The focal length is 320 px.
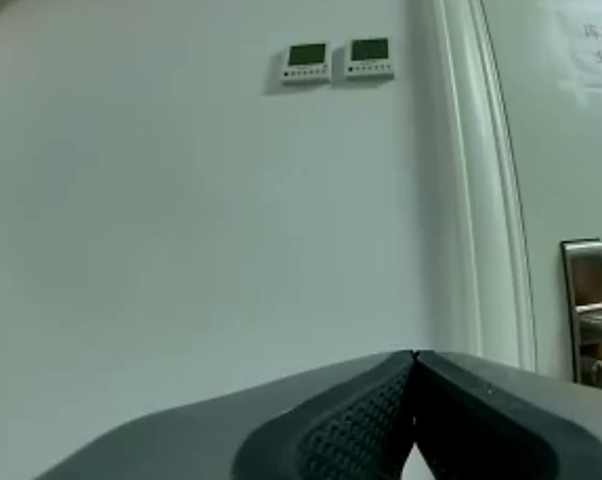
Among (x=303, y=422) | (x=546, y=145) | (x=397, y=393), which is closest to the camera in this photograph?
(x=303, y=422)

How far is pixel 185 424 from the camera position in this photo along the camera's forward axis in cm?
7.4

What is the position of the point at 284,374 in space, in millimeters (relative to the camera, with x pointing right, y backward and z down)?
(-30, -465, 194)

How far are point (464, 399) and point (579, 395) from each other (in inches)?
1.23

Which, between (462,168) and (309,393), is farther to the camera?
(462,168)

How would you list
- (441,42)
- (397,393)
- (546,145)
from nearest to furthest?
1. (397,393)
2. (546,145)
3. (441,42)

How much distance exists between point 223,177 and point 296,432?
0.51 m

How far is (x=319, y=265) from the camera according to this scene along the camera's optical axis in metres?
0.47

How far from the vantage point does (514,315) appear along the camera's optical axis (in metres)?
0.37

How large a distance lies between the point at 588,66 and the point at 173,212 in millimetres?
829

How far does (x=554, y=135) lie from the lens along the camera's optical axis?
39.2cm

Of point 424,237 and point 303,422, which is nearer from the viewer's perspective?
point 303,422

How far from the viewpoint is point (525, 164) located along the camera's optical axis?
1.321ft

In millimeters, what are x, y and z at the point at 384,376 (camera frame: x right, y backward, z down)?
(24, -93, 43)

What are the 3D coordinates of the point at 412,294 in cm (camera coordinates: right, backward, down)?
(15.2, -42.7, 8.0)

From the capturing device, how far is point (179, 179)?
0.57 metres

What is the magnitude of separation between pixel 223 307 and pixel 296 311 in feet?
0.39

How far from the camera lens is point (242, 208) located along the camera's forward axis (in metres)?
0.52

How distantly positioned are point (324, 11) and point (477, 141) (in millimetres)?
416

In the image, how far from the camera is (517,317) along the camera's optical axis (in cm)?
37.4

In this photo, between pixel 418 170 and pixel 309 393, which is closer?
pixel 309 393

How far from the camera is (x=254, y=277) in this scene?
0.50 metres

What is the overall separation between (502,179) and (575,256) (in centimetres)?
16.9
